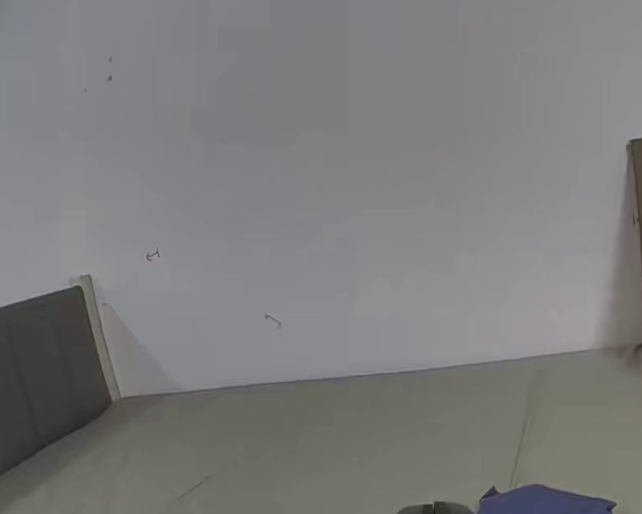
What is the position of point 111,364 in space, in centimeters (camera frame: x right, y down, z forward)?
(-66.3, 30.7, 136.5)

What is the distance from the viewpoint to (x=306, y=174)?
1142mm

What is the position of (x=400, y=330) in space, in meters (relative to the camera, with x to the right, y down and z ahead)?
(0.190, 0.175, 1.106)

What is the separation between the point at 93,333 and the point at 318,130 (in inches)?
34.35

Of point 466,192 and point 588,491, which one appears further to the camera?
point 466,192

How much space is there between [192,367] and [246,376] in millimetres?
170

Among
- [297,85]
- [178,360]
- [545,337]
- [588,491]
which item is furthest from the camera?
[178,360]

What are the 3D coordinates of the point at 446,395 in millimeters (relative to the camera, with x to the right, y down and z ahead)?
(248, 277, 884)

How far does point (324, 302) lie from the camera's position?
45.53 inches

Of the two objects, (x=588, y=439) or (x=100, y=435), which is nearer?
(x=588, y=439)

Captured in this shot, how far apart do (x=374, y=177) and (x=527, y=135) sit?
370mm

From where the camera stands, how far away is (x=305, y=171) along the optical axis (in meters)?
1.143

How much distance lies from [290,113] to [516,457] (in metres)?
0.919

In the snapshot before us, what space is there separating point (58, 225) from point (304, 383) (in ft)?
3.111

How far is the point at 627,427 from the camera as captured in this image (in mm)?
574

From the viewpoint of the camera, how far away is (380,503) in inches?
21.72

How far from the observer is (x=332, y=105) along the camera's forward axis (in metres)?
1.109

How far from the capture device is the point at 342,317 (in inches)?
45.16

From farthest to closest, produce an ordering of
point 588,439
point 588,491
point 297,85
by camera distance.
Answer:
point 297,85 → point 588,439 → point 588,491

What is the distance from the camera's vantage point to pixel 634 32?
2.861 ft

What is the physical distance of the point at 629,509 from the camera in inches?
15.52

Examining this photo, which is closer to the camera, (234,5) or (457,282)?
(457,282)

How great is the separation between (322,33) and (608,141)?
737 mm
